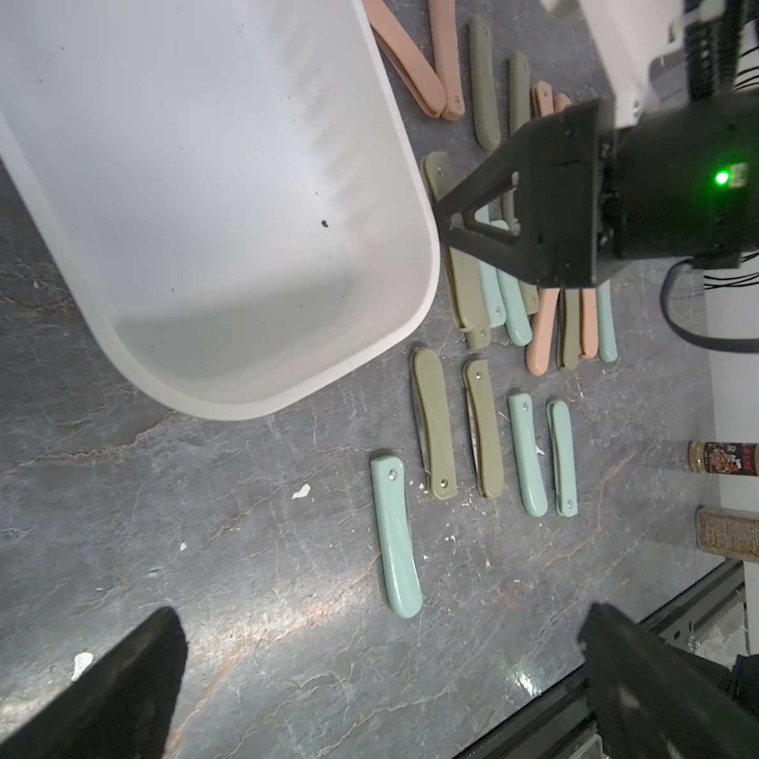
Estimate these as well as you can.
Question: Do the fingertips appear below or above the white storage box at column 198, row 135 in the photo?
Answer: below

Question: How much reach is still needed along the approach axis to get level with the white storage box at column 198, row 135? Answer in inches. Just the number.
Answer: 7.4

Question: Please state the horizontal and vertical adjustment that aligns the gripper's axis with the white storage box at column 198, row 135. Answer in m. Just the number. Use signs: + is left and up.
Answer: +0.094, +0.096

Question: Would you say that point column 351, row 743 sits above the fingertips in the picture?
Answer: no

